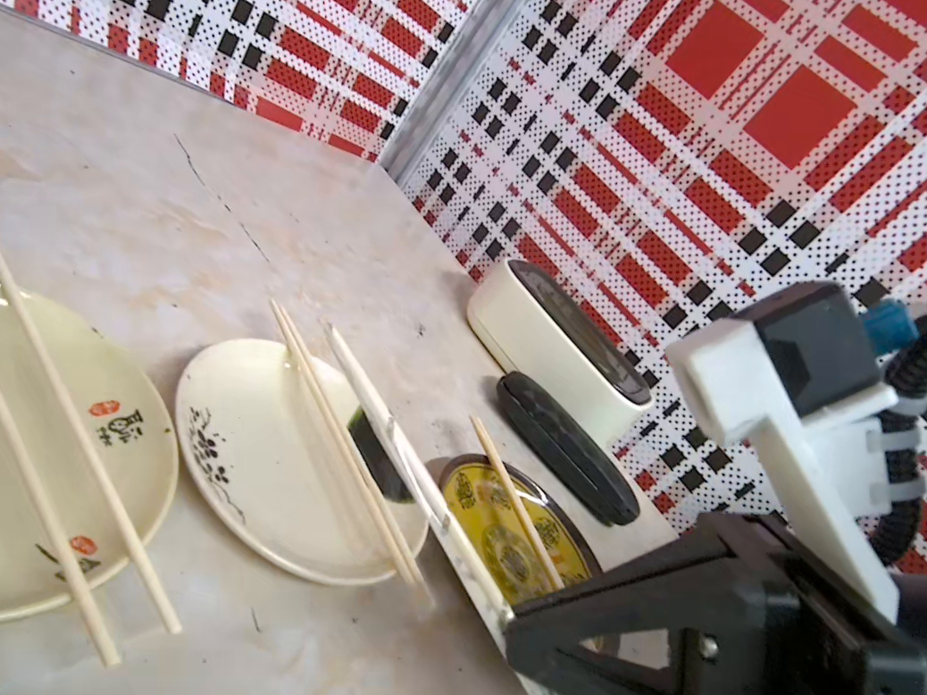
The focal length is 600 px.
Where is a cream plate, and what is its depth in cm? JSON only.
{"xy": [271, 477], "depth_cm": 30.8}
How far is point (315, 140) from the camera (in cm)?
69.9
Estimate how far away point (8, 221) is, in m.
0.313
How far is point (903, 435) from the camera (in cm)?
18.1
